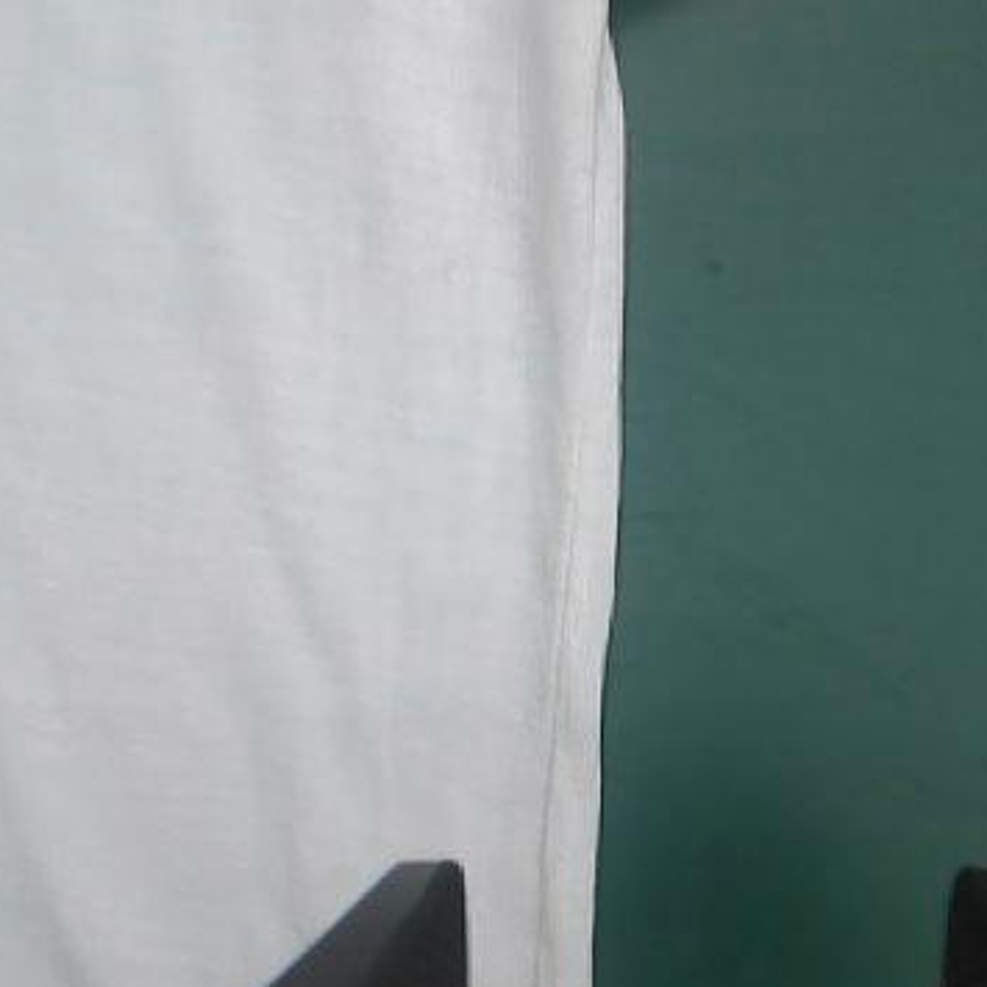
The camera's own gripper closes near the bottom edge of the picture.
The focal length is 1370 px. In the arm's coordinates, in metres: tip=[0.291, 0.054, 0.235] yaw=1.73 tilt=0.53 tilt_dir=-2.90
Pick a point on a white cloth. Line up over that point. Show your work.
White cloth: at (212, 307)
Spot straight below the gripper: (730, 888)
Gap right in the image ≈ -0.110 m
Gap up in the image ≈ 0.118 m
Image right, in the arm's axes = (cos(yaw), sin(yaw)) = (cos(1.73), sin(1.73)) = (-0.159, 0.987)
Image up, in the arm's axes = (-sin(yaw), cos(yaw)) = (-0.987, -0.159)
Move = gap right × image right + gap up × image up = -0.110 × (-0.159, 0.987) + 0.118 × (-0.987, -0.159) = (-0.099, -0.127) m
Target = tip + move = (0.291, 0.054) + (-0.099, -0.127) = (0.192, -0.073) m
Distance to move = √((-0.099)² + (-0.127)²) = 0.161 m
Lined up already (within 0.02 m)? 0.161 ≥ 0.02, so no
